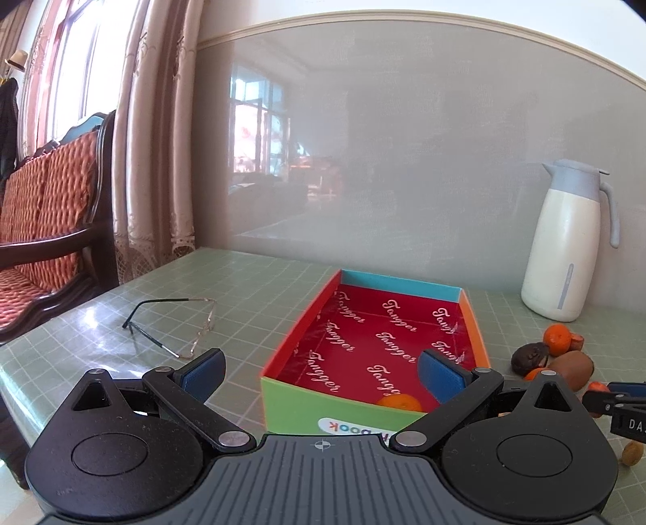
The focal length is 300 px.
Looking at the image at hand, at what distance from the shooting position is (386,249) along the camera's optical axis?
0.58 m

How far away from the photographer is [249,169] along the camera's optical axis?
614 mm

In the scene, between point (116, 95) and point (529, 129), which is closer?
point (529, 129)

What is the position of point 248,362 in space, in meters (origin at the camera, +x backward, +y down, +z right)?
(-0.284, 0.081, -0.073)

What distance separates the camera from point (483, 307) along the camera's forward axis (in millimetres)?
426

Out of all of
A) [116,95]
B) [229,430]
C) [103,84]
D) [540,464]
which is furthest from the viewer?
[103,84]

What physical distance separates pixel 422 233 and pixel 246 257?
13.67 inches

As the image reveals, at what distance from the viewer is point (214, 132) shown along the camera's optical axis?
61.0 cm

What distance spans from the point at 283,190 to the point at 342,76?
26.6 centimetres

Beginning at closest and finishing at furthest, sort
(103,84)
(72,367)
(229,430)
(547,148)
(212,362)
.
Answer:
(229,430) → (212,362) → (72,367) → (547,148) → (103,84)

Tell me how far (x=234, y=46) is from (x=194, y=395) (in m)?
0.74

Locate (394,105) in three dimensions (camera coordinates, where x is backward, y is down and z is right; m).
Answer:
(-0.481, -0.322, 0.132)

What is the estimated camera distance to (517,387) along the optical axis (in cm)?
8.2

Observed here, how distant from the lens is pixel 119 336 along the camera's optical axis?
0.29 metres

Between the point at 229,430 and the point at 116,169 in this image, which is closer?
the point at 229,430

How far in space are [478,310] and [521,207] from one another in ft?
0.74

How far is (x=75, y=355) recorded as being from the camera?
0.801ft

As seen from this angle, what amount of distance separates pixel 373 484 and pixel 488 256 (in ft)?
1.84

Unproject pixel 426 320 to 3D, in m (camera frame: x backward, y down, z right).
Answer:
(-0.374, 0.053, 0.133)

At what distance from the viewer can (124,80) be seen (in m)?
0.46

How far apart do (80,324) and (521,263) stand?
72.9cm

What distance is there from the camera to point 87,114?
2.814ft

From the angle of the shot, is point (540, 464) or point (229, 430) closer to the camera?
point (540, 464)
